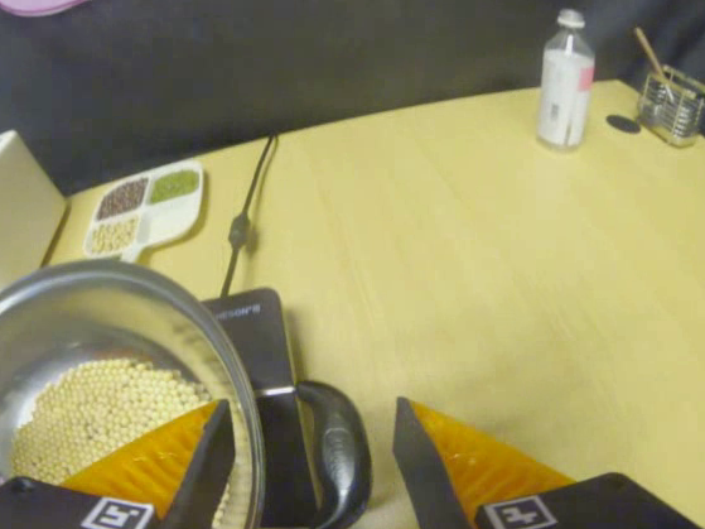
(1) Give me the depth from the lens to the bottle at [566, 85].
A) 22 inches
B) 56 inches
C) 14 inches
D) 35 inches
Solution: C
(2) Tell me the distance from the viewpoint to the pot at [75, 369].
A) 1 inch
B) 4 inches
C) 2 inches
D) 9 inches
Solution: D
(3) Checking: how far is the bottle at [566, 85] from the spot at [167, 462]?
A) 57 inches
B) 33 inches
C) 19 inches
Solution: C
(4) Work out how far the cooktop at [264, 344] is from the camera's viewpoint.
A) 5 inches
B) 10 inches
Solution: B
